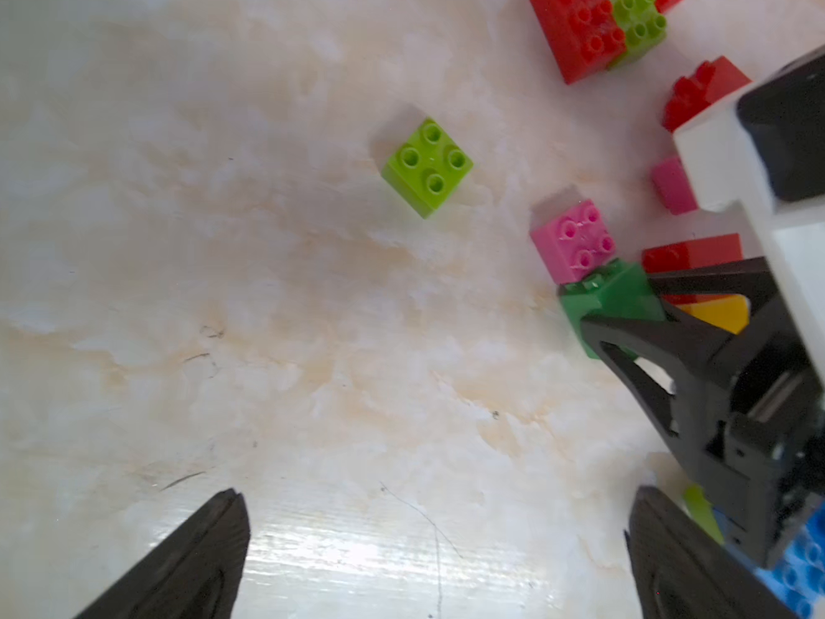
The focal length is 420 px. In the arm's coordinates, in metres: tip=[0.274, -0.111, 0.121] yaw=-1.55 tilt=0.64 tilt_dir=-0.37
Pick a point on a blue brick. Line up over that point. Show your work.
Blue brick: pixel (819, 555)
Going straight down, the gripper lands at: (369, 421)
Gap right in the picture ≈ 0.197 m
Gap up in the picture ≈ -0.056 m
Picture right, in the arm's axes = (cos(yaw), sin(yaw)) = (cos(-1.55), sin(-1.55)) = (0.021, -1.000)
Picture up, in the arm's axes = (-sin(yaw), cos(yaw)) = (1.000, 0.021)
Move = gap right × picture right + gap up × picture up = 0.197 × (0.021, -1.000) + (-0.056) × (1.000, 0.021) = (-0.052, -0.198) m
New position = tip + move = (0.274, -0.111) + (-0.052, -0.198) = (0.222, -0.309) m
Distance to move = √((-0.052)² + (-0.198)²) = 0.205 m
Lined up already (within 0.02 m)? 0.205 ≥ 0.02, so no
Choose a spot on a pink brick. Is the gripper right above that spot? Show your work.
Pink brick: pixel (673, 187)
Going straight down, the gripper lands at: (369, 421)
Gap right in the picture ≈ 0.174 m
Gap up in the picture ≈ 0.118 m
Picture right, in the arm's axes = (cos(yaw), sin(yaw)) = (cos(-1.55), sin(-1.55)) = (0.021, -1.000)
Picture up, in the arm's axes = (-sin(yaw), cos(yaw)) = (1.000, 0.021)
Move = gap right × picture right + gap up × picture up = 0.174 × (0.021, -1.000) + 0.118 × (1.000, 0.021) = (0.122, -0.172) m
New position = tip + move = (0.274, -0.111) + (0.122, -0.172) = (0.396, -0.283) m
Distance to move = √(0.122² + (-0.172)²) = 0.211 m
Lined up (within 0.02 m)? 0.211 ≥ 0.02, so no
